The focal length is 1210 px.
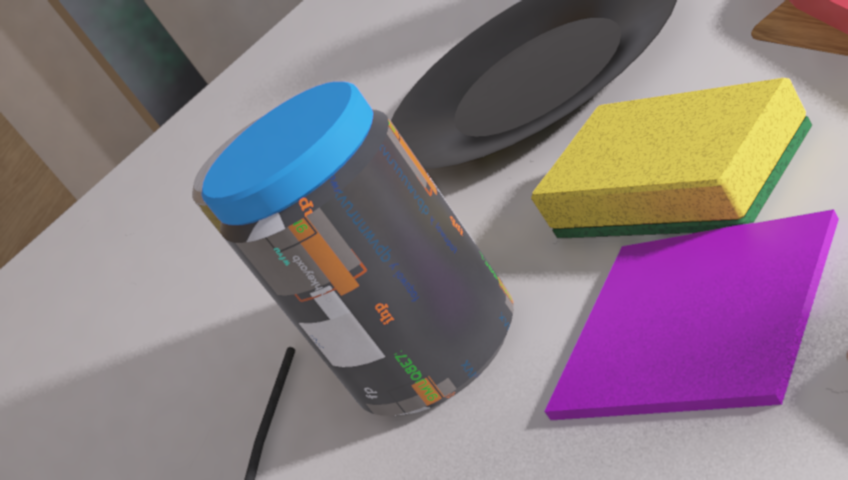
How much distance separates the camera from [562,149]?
0.657 m

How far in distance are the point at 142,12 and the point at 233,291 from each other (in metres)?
2.755

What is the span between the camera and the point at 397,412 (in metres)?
0.532

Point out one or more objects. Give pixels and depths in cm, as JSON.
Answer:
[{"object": "plate", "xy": [523, 74], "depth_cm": 75.7}, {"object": "sponge", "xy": [674, 162], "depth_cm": 52.4}]

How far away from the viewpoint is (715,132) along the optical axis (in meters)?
0.524

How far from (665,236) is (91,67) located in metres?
3.601

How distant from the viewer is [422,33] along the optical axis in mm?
943

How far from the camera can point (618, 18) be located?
739 mm

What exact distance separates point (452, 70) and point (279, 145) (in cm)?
32.8

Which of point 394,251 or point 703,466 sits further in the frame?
point 394,251

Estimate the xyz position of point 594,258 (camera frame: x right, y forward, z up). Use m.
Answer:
(0.078, 0.554, -0.008)

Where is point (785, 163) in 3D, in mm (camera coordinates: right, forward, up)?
(156, 522, 33)

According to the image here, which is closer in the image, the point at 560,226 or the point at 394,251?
the point at 394,251

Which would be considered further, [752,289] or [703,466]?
[752,289]

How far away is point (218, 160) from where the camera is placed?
1.736ft

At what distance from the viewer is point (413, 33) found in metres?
0.956

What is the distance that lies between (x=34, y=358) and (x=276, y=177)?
0.460 m

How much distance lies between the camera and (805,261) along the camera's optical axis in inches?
18.10
